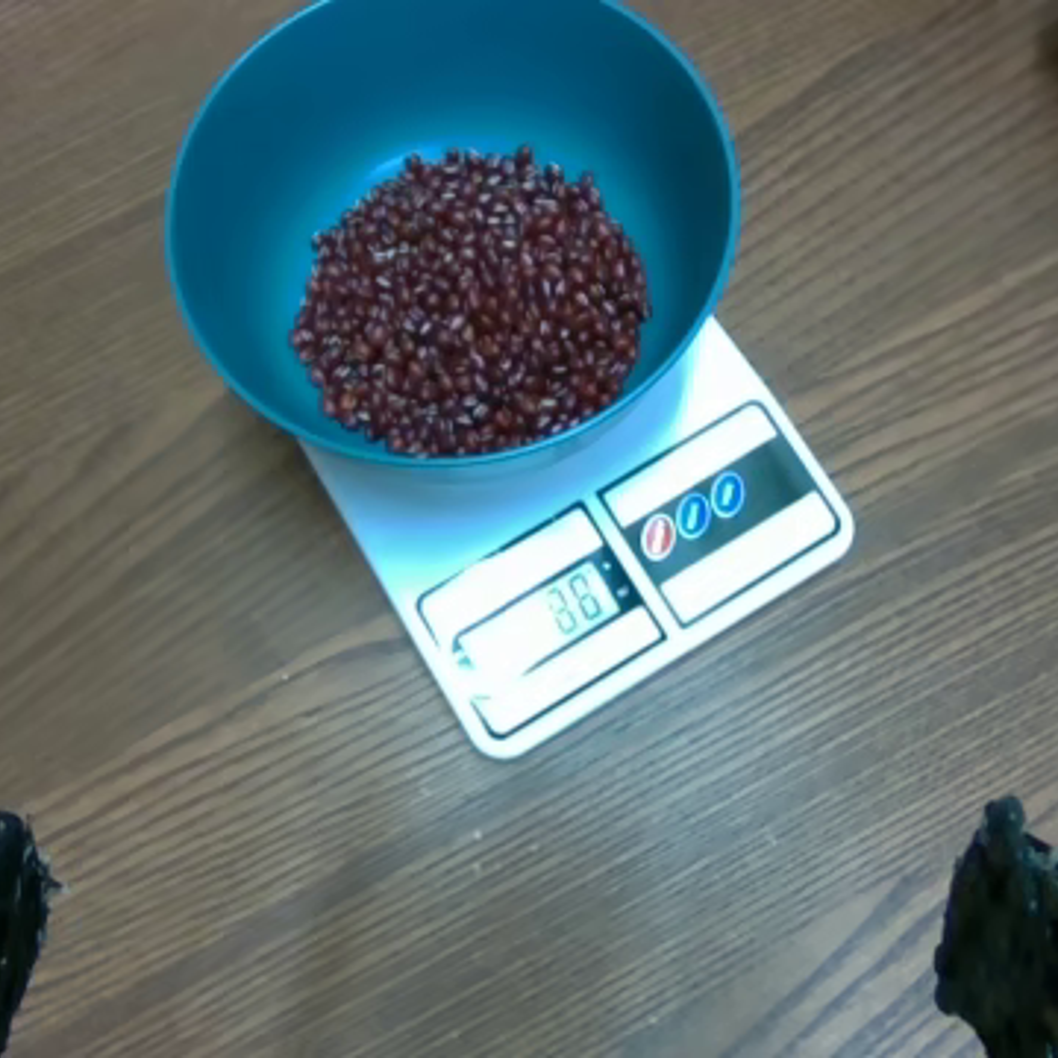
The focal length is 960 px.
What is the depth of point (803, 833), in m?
0.317
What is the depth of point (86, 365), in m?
0.383
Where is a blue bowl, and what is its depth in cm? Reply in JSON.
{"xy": [377, 83], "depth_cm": 32.5}
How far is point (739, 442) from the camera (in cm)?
33.6
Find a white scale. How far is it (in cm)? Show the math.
Location: (574, 568)
Edge pixels: (397, 613), (770, 395)
Apparent size = sqrt((770 - 397)**2 + (613 - 395)**2) = 432 px
Actual size ~ 15.2 cm
Distance = focal length * actual size / apparent size = 960 * 15.2 / 432 = 33.8 cm
